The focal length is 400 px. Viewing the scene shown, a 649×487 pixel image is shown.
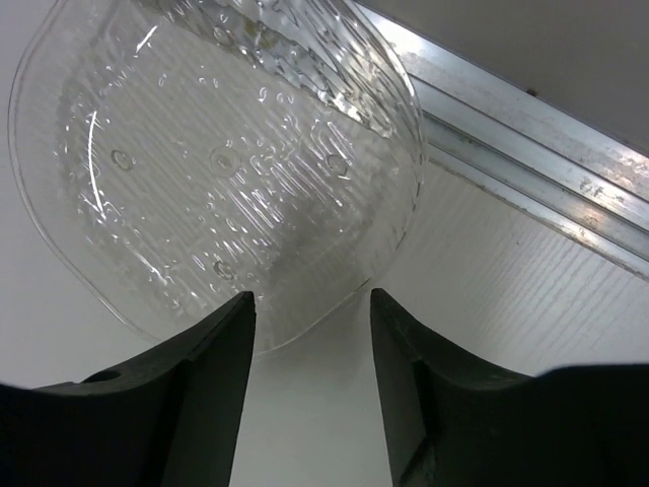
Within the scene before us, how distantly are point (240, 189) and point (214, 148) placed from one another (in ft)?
0.06

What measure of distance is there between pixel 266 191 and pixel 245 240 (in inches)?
0.92

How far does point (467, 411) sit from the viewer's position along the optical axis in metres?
0.04

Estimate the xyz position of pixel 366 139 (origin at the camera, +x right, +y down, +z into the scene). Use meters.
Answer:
(0.015, -0.040, 0.151)

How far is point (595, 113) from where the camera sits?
0.454 feet

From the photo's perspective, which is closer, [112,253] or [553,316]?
[553,316]

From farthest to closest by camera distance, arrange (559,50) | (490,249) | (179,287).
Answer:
(179,287), (490,249), (559,50)

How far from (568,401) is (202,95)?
159 mm

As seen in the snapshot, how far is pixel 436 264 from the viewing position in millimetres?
160

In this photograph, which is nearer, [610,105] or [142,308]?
[610,105]

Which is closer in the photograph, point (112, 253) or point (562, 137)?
point (562, 137)

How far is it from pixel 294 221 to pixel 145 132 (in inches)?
2.82

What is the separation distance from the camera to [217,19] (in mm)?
148

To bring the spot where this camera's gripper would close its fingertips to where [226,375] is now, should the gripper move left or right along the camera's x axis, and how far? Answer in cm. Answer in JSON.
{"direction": "left", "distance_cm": 1.9}

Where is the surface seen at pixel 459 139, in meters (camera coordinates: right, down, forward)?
(0.050, -0.040, 0.149)

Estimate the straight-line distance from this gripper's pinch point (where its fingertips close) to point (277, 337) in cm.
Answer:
4.0

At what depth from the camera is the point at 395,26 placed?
140mm

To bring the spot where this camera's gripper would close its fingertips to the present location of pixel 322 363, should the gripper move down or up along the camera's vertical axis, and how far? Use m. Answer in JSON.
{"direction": "down", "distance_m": 0.033}

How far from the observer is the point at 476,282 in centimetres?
15.9

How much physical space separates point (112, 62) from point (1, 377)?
178 millimetres

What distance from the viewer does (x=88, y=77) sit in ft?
0.53

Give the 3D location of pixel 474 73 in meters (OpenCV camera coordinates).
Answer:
(0.053, -0.062, 0.142)

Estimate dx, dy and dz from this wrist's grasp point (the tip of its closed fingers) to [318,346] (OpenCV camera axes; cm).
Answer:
(0.2, 2.5, 2.8)

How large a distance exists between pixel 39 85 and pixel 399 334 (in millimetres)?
179

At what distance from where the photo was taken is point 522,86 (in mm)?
141

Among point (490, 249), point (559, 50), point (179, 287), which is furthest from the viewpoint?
point (179, 287)

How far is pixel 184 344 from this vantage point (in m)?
0.09
